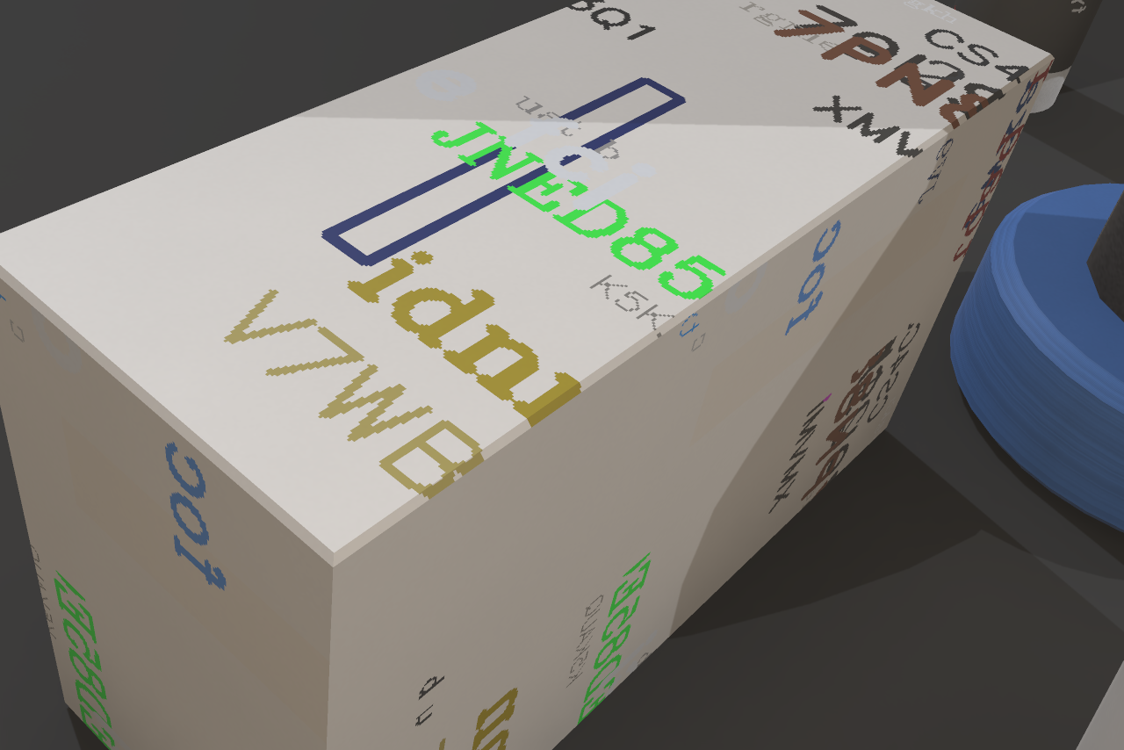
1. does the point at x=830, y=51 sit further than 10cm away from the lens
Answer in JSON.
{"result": true}
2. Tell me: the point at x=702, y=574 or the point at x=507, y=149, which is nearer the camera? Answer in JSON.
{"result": "point at x=507, y=149"}
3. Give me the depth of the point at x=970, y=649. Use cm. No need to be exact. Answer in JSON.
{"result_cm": 25}
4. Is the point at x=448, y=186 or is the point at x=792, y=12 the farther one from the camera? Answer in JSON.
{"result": "point at x=792, y=12"}
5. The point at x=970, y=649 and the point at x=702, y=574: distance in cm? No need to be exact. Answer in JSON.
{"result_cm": 6}
